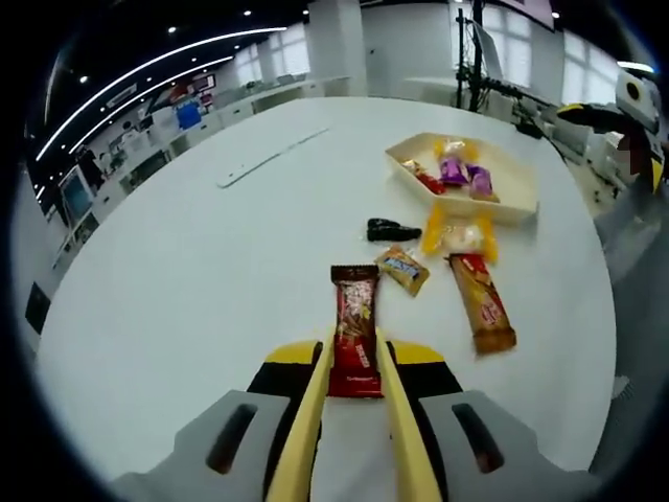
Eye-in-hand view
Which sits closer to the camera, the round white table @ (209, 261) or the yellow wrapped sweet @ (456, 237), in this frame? The yellow wrapped sweet is closest.
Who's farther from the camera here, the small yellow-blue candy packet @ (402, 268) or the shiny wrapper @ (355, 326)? The small yellow-blue candy packet is further.
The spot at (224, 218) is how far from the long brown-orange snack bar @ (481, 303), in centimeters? My estimate is 30.3 cm.
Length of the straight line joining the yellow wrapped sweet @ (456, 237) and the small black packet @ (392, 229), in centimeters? ~5.8 cm
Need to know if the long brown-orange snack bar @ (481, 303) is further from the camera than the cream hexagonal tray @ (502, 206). nope
